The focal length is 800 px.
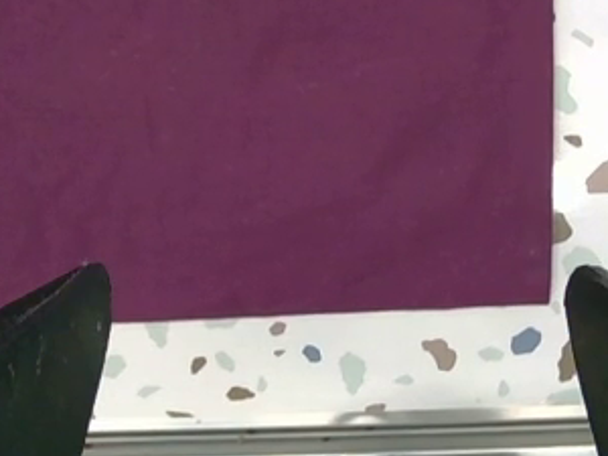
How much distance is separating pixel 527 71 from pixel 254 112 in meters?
0.122

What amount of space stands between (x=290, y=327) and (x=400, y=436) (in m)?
0.079

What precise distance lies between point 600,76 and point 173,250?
20.9cm

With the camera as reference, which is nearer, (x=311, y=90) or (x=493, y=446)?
(x=311, y=90)

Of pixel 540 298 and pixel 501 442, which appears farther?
pixel 501 442

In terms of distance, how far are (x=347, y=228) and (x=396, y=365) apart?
0.243ft

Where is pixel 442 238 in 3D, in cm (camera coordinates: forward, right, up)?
(36.5, 6.4, -0.4)

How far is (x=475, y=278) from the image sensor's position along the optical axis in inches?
14.53

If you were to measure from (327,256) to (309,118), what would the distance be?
6.5 cm

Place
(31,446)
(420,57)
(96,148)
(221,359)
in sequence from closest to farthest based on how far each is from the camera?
(31,446) → (420,57) → (96,148) → (221,359)

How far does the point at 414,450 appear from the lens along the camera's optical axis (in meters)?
0.400

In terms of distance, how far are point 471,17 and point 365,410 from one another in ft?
0.638

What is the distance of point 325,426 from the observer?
0.400 m

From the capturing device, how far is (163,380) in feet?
1.310

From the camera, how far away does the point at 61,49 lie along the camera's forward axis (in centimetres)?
35.5

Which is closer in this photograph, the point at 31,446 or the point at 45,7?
the point at 31,446

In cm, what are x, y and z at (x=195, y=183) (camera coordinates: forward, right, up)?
(36.7, -4.9, 2.1)

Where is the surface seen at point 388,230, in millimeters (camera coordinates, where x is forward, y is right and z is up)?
(366, 39, -1)

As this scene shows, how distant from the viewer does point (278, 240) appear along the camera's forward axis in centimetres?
37.2

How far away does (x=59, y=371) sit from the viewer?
0.412 feet

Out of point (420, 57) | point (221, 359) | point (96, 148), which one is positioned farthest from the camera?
point (221, 359)

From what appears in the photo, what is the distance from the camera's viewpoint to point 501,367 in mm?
384

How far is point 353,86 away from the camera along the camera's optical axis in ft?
1.144
